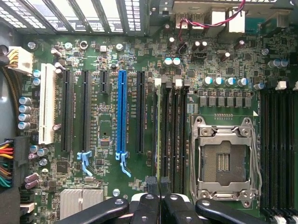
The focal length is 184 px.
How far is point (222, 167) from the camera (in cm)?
20.9
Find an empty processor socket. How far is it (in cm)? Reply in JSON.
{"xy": [225, 161], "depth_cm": 20.9}
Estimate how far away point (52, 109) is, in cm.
20.3
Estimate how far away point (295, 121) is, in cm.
21.4
